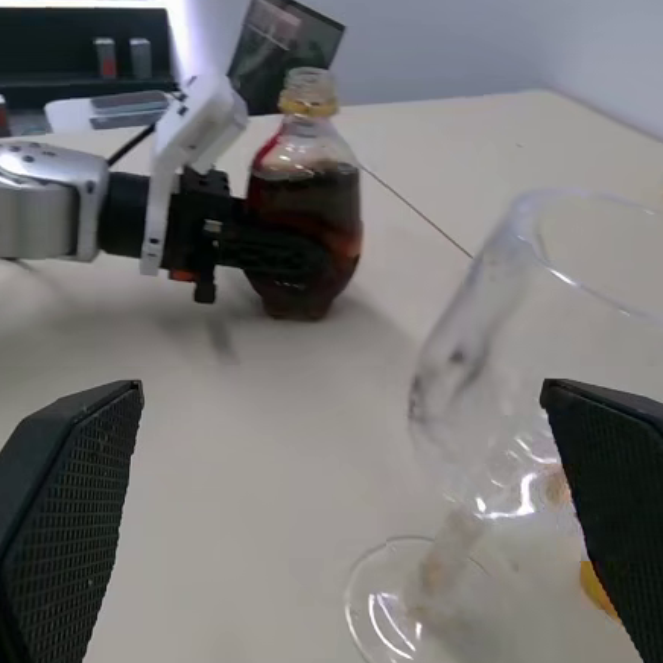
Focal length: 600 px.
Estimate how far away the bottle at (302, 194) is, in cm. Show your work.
Actual size ≈ 7.0 cm
Edges: (248, 195), (359, 193)
Apparent size = √((359 − 248)² + (195 − 193)²) = 111 px
Depth = focal length × actual size / apparent size = 600 × 7.0 / 111 = 37.8 cm
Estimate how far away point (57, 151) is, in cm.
35.0
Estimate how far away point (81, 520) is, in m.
0.07
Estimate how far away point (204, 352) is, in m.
0.38
